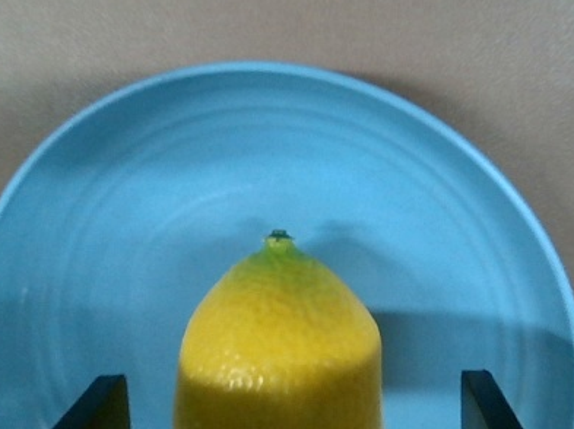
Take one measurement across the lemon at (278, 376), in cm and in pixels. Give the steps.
Real size ≈ 5.3 cm
Edge pixels: (177, 376), (381, 376)
Size in the image = 381 - 177 = 204 px
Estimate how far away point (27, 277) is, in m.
0.182
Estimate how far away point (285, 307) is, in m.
0.145
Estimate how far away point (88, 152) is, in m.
0.171
